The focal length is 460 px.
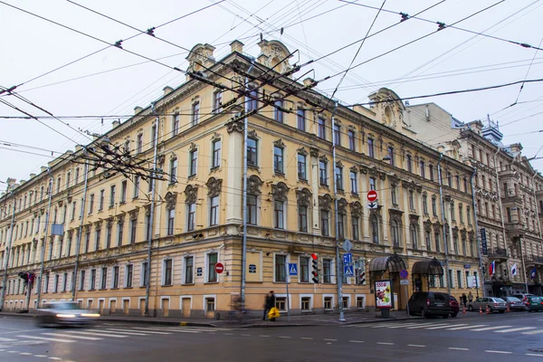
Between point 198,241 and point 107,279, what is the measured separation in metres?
13.7

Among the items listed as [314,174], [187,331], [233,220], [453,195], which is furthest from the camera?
[453,195]

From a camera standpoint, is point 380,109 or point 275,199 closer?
point 275,199

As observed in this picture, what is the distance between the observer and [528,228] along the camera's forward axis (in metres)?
63.5

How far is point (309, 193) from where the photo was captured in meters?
32.1

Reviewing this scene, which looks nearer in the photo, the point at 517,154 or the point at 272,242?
the point at 272,242

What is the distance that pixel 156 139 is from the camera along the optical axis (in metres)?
35.7

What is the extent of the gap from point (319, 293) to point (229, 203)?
9.23m

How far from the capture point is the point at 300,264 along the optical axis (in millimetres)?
30500

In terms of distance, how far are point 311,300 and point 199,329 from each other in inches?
459

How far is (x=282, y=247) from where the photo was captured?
29.2 metres

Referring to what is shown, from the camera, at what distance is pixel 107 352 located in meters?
11.6

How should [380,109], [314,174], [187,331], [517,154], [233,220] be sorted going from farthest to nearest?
1. [517,154]
2. [380,109]
3. [314,174]
4. [233,220]
5. [187,331]

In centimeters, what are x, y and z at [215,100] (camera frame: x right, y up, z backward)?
(-372, 541, -3066)

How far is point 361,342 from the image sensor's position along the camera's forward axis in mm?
13625

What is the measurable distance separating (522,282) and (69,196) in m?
55.1

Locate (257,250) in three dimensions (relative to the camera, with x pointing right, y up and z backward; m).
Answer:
(-0.84, -4.17, -27.62)

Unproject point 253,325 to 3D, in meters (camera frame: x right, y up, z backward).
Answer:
(-0.85, -6.97, -22.17)

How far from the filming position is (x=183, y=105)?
1315 inches

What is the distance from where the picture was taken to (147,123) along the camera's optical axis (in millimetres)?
37281

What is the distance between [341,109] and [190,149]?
12733mm

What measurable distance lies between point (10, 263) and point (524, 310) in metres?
60.2

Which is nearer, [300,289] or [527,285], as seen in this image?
[300,289]
